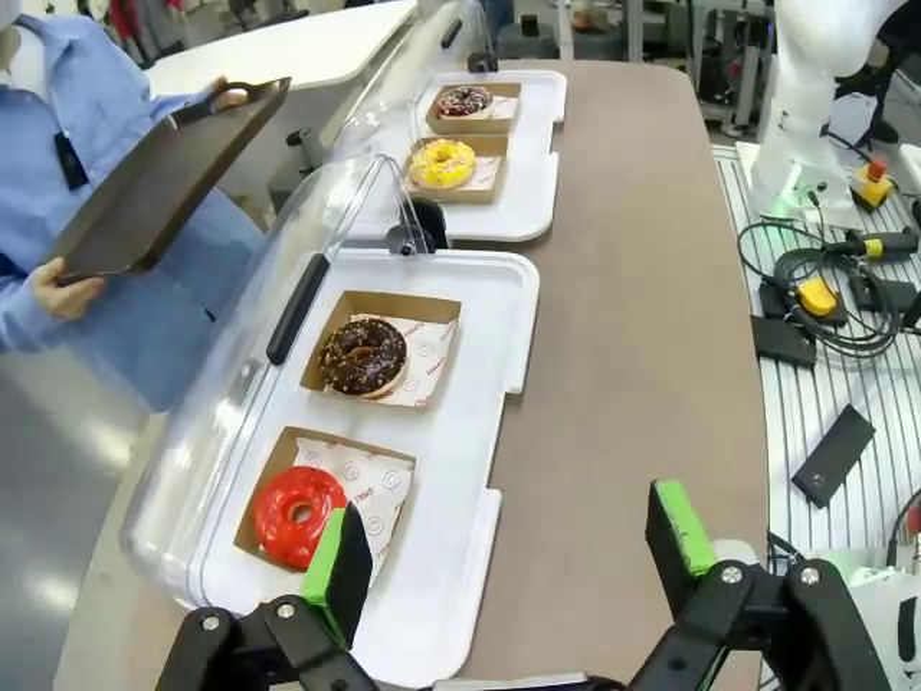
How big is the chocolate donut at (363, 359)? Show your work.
True span: about 9.1 cm
Edges: (323, 350), (407, 363)
Span in the image = sqrt((407 - 323)^2 + (363 - 350)^2) = 85 px
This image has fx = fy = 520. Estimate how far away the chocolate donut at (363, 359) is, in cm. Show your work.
Distance from the camera = focal length * true span / span in the image = 520 * 9.1 / 85 = 55.7 cm
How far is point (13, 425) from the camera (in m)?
1.737
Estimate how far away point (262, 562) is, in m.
0.433
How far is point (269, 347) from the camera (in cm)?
33.1
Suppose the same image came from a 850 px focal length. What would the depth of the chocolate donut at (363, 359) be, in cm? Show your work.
Distance from the camera = focal length * true span / span in the image = 850 * 9.1 / 85 = 91.0 cm
